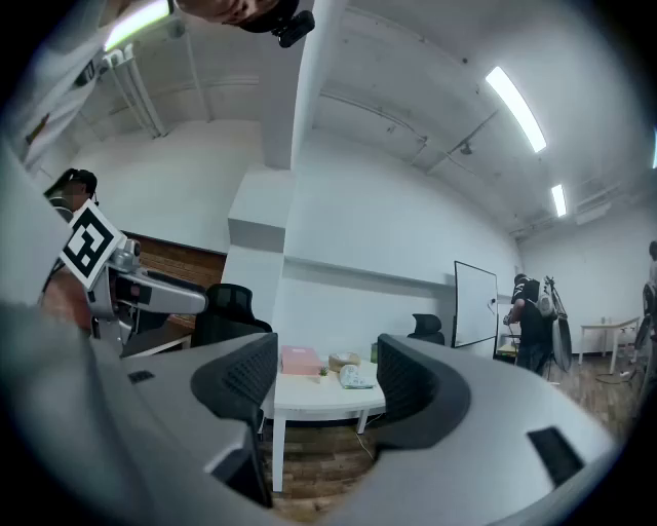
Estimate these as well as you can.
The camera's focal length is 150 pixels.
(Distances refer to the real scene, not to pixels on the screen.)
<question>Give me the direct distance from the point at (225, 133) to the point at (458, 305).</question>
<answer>302 centimetres.</answer>
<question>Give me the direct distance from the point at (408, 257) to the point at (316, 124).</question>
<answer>176 centimetres.</answer>
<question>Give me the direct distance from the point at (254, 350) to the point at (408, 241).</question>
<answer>158 centimetres.</answer>
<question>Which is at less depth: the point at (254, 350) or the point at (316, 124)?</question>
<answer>The point at (254, 350).</answer>
